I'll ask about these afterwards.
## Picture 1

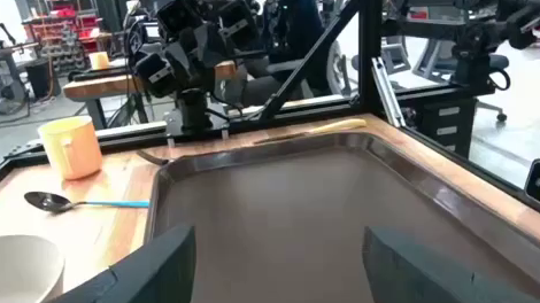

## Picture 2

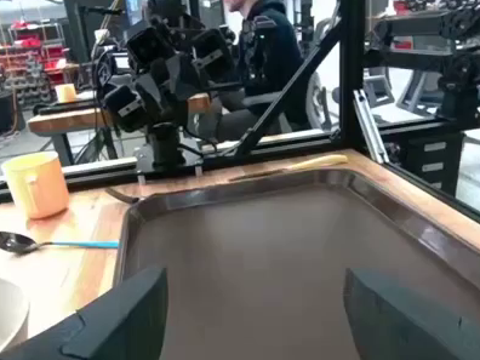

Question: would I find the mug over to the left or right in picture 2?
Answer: Left.

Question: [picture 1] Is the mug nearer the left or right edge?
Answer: Left.

